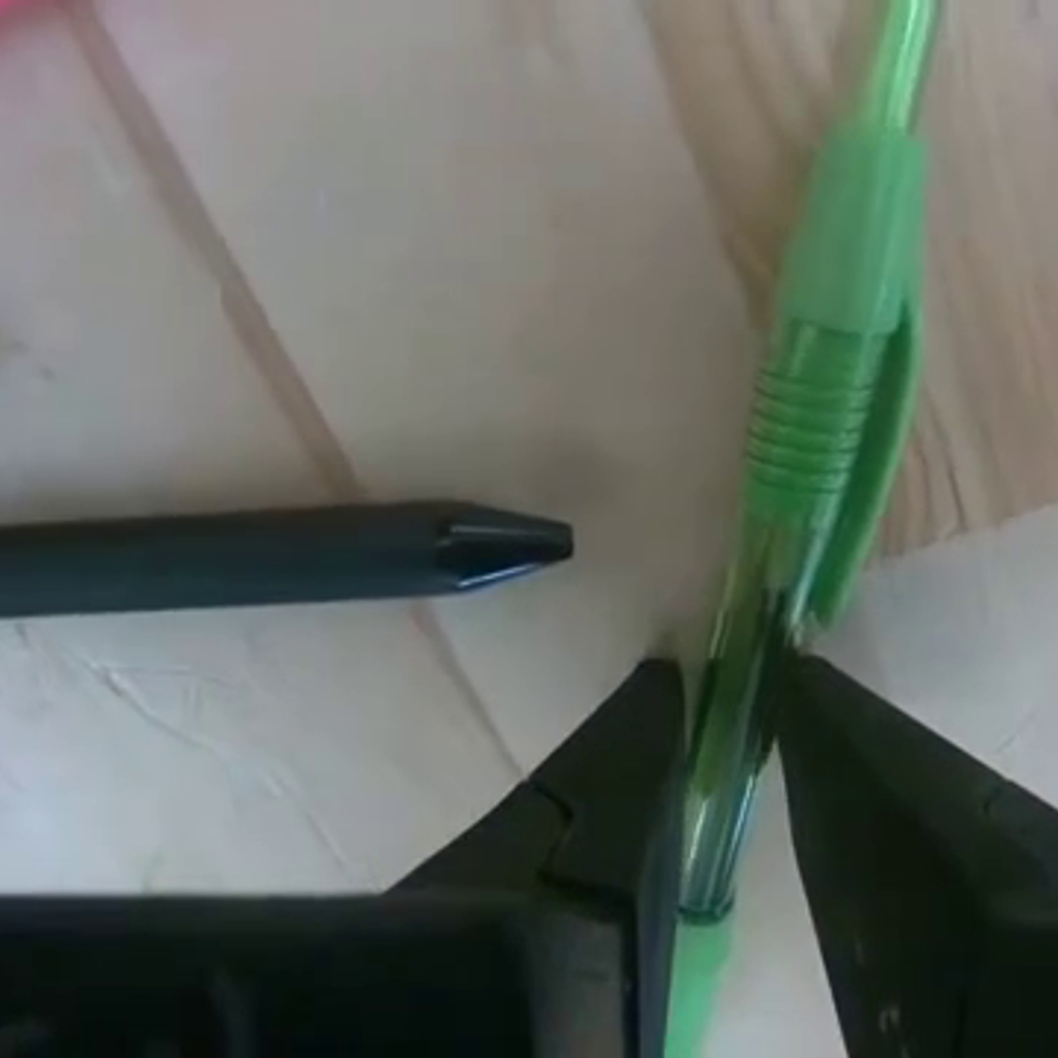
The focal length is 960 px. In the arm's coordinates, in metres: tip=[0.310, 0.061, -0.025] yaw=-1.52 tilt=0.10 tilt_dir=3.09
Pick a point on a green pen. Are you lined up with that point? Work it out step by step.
Green pen: pixel (836, 354)
Spot straight below the gripper: (740, 698)
Gap right in the picture ~ 0.005 m
Gap up in the picture ~ 0.044 m
Picture right, in the arm's axes = (cos(yaw), sin(yaw)) = (cos(-1.52), sin(-1.52)) = (0.051, -0.999)
Picture up, in the arm's axes = (-sin(yaw), cos(yaw)) = (0.999, 0.051)
Move = gap right * picture right + gap up * picture up = 0.005 * (0.051, -0.999) + 0.044 * (0.999, 0.051) = (0.044, -0.003) m
Goal = tip + move = (0.310, 0.061) + (0.044, -0.003) = (0.354, 0.058) m
Length of the move = sqrt(0.044**2 + (-0.003)**2) = 0.044 m
Lined up (within 0.02 m)? 0.044 >= 0.02, so no
